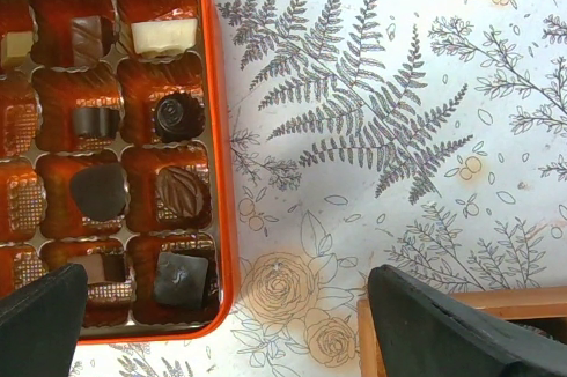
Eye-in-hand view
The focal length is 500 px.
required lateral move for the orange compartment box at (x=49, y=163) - left
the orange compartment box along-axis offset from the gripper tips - 3.9 in
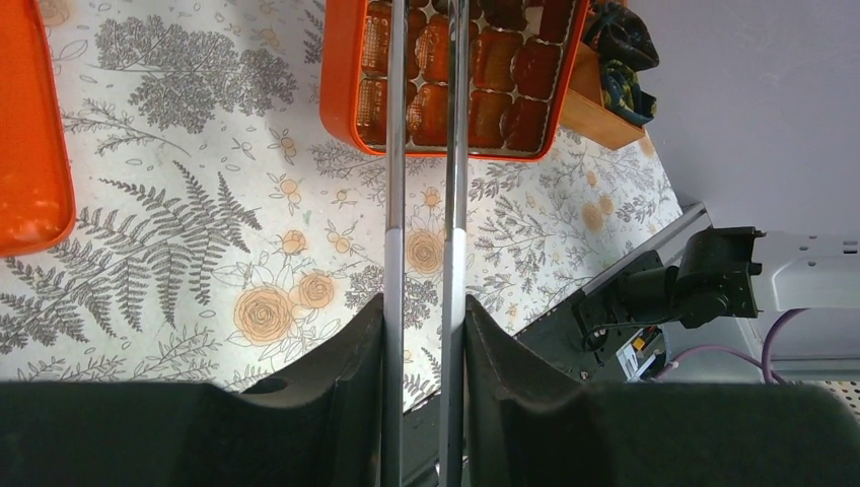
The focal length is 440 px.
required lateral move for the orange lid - left
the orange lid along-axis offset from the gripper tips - 3.9 in
